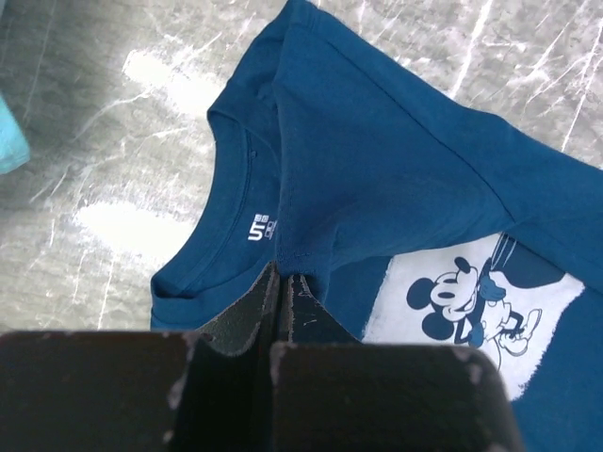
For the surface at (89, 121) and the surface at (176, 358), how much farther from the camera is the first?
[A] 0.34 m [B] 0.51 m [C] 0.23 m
C
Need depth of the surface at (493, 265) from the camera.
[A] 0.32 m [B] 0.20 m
A
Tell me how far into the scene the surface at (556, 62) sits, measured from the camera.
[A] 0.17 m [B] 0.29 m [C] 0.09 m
B
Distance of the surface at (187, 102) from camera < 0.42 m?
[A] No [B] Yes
B
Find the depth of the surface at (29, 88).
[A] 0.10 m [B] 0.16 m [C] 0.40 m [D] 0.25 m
D
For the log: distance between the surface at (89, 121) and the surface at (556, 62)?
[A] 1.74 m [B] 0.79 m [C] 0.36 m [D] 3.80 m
C
